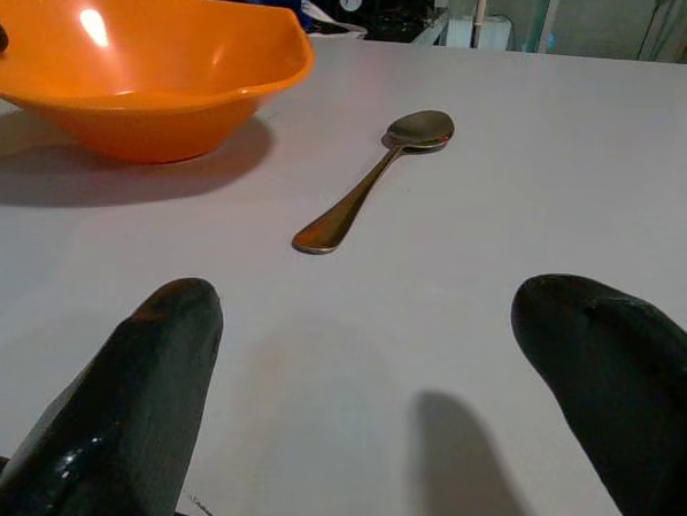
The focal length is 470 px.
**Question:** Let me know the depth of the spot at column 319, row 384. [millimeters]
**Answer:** roughly 143 millimeters

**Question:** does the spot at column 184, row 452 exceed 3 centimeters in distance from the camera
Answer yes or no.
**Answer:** yes

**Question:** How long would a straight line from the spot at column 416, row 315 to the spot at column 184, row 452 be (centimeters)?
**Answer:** roughly 10.7 centimeters

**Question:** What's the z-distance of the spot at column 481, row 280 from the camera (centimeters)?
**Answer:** roughly 19.1 centimeters

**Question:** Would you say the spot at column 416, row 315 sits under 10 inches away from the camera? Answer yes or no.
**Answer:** yes

